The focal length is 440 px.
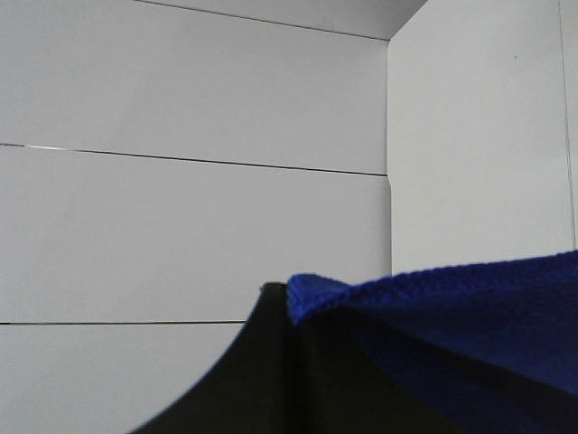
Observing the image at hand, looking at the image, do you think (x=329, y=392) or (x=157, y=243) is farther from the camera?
(x=157, y=243)

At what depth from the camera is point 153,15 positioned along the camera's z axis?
1170 mm

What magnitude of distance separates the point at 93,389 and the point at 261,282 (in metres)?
0.453

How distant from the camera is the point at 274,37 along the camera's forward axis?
4.046 feet

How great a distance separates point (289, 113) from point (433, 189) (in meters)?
0.436

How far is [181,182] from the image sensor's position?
3.733ft

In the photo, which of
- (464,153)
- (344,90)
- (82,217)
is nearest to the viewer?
(464,153)

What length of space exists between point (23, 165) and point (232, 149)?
1.619ft

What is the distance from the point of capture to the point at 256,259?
45.41 inches

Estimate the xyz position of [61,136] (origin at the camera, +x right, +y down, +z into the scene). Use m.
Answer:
(-0.547, -0.146, 1.091)

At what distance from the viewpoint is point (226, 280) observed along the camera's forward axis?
113.0cm

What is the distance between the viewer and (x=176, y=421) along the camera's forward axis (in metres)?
0.061

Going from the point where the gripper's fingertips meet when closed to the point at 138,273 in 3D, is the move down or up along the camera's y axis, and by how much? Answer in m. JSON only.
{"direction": "down", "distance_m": 0.153}

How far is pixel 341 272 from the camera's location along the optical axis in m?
1.197

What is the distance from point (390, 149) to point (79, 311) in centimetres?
89.1

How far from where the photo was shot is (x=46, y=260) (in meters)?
1.048

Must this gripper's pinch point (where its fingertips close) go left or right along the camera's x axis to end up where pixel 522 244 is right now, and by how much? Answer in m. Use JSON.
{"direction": "right", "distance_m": 0.394}

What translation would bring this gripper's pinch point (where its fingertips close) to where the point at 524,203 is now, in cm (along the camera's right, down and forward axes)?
(39.7, -2.1, 63.2)

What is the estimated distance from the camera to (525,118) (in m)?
0.759

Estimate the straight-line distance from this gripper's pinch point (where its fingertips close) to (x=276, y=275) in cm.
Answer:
105.2

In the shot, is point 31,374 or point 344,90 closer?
point 31,374

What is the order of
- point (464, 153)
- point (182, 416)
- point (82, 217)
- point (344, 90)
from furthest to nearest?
point (344, 90) → point (82, 217) → point (464, 153) → point (182, 416)

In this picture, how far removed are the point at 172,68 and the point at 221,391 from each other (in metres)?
1.191

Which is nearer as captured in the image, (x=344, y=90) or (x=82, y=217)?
(x=82, y=217)

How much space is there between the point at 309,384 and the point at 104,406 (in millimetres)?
1139

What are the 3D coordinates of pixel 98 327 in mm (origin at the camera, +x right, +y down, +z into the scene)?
(-442, 306, 1054)

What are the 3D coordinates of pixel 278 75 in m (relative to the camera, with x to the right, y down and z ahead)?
(-0.024, -0.334, 1.225)
